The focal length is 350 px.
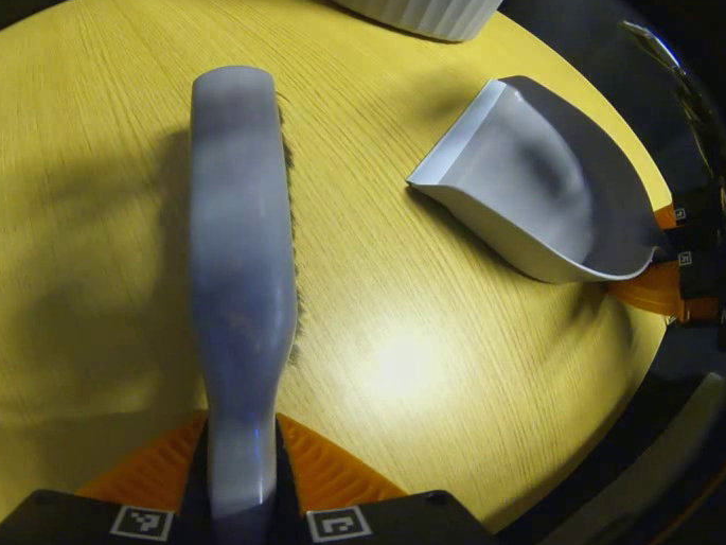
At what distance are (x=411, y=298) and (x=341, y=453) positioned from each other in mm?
92

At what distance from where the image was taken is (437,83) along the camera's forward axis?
23.4 centimetres

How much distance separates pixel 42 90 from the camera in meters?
0.118

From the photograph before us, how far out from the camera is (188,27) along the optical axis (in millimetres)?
169

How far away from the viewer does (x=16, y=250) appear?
0.101 m

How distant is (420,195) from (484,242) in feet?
0.168

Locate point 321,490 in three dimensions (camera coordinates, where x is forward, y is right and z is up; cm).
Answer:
(8.3, -0.6, -7.4)

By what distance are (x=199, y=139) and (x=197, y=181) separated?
0.070ft

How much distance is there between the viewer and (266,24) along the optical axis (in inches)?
7.63

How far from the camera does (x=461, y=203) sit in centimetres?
17.9

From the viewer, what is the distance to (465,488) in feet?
0.540

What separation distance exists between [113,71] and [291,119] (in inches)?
5.08

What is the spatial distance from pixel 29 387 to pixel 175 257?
0.109 m

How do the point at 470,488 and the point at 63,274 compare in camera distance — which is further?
the point at 470,488

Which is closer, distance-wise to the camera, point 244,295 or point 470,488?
point 244,295

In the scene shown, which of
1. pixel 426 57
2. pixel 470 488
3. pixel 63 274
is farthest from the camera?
pixel 426 57

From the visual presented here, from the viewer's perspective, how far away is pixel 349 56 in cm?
20.9

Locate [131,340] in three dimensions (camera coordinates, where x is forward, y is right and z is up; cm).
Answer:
(11.9, -9.8, -3.5)

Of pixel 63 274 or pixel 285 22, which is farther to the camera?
pixel 285 22

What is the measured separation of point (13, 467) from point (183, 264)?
0.547 feet

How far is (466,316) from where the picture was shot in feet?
0.603

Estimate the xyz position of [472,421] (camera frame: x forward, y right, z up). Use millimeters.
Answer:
(173, 70, -92)

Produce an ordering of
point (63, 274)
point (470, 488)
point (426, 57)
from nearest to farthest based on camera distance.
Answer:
point (63, 274), point (470, 488), point (426, 57)
